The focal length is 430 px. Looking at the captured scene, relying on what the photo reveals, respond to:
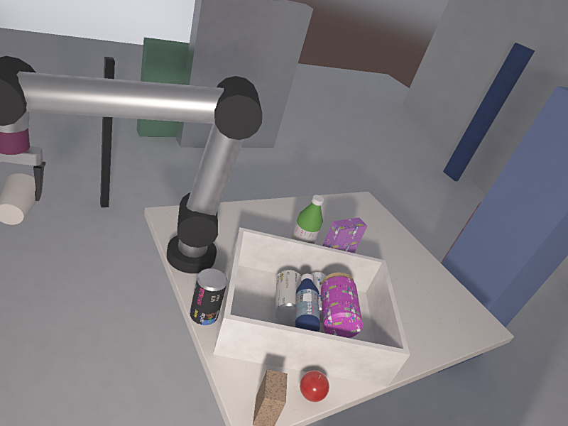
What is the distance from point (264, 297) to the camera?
1079 mm

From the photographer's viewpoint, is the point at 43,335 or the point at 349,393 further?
the point at 43,335

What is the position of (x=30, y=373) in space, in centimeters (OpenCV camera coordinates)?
(-94.1, 59.4, 157.9)

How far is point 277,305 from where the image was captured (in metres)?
1.009

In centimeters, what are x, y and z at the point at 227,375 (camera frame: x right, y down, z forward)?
(-11.7, 33.7, 88.0)

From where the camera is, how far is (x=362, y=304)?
1.154m

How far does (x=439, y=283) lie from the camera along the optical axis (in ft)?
4.359

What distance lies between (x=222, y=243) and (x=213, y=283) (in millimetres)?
308

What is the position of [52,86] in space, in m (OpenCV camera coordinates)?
(-0.430, -0.236, 0.793)

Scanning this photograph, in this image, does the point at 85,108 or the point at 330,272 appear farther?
the point at 330,272

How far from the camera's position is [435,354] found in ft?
3.555

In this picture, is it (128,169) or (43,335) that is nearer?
(43,335)

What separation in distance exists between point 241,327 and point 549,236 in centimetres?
133.6

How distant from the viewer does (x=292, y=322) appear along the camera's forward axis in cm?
103.8

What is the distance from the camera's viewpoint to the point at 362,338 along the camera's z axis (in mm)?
1058

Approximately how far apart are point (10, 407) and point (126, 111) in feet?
4.103

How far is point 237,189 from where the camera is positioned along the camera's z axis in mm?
2936

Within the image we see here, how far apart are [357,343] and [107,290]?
145.7 centimetres

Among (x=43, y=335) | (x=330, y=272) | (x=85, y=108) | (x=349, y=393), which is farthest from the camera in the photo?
(x=43, y=335)

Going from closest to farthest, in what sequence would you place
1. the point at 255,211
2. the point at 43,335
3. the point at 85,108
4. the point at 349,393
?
the point at 85,108 < the point at 349,393 < the point at 255,211 < the point at 43,335

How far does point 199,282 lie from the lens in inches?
35.56

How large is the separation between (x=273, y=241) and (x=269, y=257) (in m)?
0.057

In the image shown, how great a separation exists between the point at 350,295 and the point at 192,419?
99.5 centimetres
